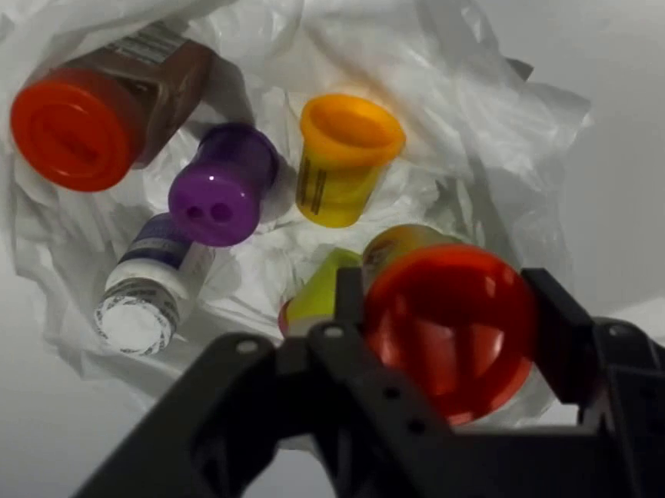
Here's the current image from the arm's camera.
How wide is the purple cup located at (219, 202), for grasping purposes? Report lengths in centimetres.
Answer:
4.0 cm.
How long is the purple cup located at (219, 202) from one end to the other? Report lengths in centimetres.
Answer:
7.0 cm.
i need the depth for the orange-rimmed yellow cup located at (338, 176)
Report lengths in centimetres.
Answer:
26.8 cm.
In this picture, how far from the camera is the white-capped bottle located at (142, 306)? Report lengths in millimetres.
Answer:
276 mm.
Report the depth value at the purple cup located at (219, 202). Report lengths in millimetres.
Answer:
270 mm.
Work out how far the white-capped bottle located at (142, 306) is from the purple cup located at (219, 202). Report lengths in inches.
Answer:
2.5 in.
